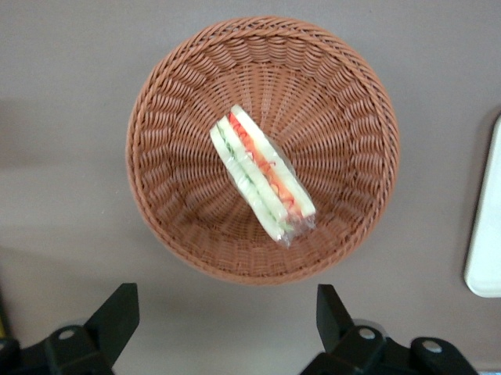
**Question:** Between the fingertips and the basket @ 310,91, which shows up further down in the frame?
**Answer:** the fingertips

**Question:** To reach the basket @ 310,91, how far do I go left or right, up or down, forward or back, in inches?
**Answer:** right: 3.1 in, then up: 5.2 in, then forward: 8.0 in

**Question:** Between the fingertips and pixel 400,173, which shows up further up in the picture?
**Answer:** pixel 400,173

